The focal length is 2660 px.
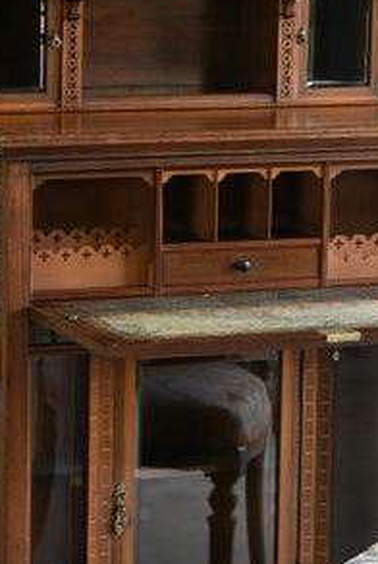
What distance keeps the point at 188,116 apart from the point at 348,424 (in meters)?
0.73

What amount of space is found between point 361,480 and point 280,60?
0.87 meters

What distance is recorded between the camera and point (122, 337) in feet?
14.7

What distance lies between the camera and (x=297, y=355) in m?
5.32

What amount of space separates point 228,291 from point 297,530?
2.06 feet

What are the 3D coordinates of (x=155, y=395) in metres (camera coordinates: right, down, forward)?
(-0.07, 0.22, 5.16)

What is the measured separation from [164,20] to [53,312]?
939 mm

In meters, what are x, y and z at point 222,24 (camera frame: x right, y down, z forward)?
(0.07, -0.53, 5.52)

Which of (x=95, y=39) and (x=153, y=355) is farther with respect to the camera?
(x=95, y=39)

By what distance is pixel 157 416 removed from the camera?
5.17 metres

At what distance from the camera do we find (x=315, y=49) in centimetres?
544

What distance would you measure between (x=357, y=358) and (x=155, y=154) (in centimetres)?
76

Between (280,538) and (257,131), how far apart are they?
91cm

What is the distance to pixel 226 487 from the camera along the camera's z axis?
5297 mm

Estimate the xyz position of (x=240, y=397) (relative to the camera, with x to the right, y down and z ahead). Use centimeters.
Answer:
(10, 23, 526)

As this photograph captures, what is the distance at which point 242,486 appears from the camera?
531cm

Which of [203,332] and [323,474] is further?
[323,474]

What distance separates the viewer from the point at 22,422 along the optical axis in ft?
15.9

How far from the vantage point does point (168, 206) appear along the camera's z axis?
535 centimetres

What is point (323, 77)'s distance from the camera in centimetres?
546
